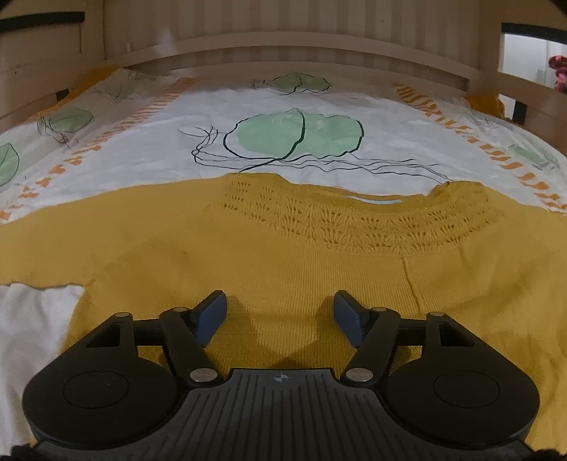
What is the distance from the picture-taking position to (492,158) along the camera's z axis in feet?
1.23

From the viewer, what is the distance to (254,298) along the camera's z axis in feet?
0.48

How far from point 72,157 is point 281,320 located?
0.55m

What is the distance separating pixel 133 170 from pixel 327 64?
3.325 feet

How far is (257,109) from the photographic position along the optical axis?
0.56m

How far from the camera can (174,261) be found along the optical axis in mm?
170

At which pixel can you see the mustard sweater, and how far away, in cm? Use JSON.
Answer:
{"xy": [283, 248], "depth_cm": 17.8}

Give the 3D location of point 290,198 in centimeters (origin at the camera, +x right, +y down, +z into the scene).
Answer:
(0.9, -3.5, 23.5)

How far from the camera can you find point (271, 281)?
15.5 cm

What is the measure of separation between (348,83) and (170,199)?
90.7cm

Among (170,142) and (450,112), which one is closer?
(170,142)

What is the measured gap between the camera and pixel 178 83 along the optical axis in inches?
33.67

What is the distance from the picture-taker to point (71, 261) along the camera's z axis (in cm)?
16.6

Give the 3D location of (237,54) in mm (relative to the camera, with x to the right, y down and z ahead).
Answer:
(-192, -821, 962)

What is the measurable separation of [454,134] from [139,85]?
1.05m

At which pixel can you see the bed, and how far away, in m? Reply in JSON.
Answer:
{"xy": [141, 149], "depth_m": 0.390}

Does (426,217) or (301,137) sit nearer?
(426,217)

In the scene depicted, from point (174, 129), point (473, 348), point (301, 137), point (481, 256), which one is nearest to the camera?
point (473, 348)

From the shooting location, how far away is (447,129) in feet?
1.62
